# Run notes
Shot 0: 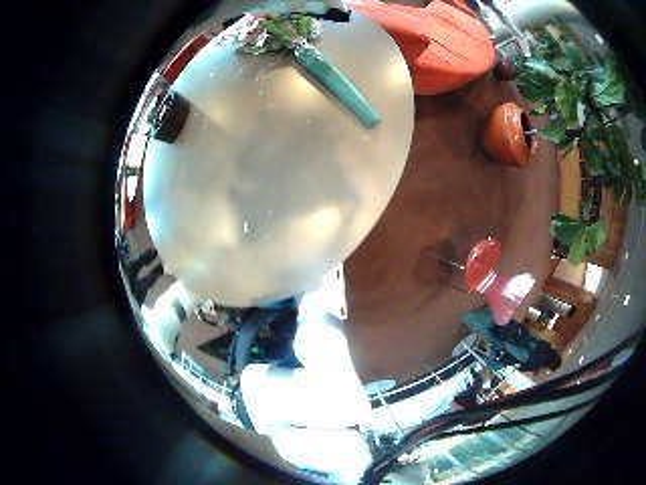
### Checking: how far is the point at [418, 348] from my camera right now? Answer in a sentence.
From the viewpoint of this photo, the point at [418, 348] is 1573 mm away.

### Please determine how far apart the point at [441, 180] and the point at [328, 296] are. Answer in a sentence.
The real-world distance between the point at [441, 180] and the point at [328, 296] is approximately 1267 mm.

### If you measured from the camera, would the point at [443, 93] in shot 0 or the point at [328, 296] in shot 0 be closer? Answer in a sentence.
Measured from the camera, the closer of the point at [443, 93] in shot 0 and the point at [328, 296] in shot 0 is the point at [328, 296] in shot 0.

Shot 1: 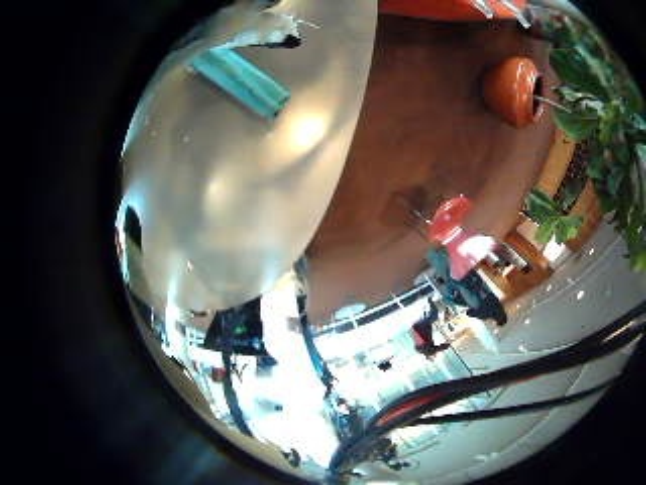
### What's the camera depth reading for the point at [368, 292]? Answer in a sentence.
The photo places the point at [368, 292] at a depth of 2314 mm.

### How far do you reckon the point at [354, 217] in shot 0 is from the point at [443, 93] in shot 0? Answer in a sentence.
The segment joining the point at [354, 217] in shot 0 and the point at [443, 93] in shot 0 has a length of 1623 mm.

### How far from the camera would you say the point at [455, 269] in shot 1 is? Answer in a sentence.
From the lens, the point at [455, 269] in shot 1 is about 1114 mm away.

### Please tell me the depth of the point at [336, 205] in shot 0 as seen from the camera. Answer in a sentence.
The point at [336, 205] in shot 0 sits 283 mm from the camera.

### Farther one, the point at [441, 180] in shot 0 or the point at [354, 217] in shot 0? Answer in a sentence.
Of the point at [441, 180] in shot 0 and the point at [354, 217] in shot 0, the more distant from the viewpoint is the point at [441, 180] in shot 0.

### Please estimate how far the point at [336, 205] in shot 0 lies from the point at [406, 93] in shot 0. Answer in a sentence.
The point at [406, 93] in shot 0 lies at a distance from the point at [336, 205] in shot 0 of about 305 mm.

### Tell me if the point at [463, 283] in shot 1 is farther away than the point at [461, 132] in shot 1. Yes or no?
yes

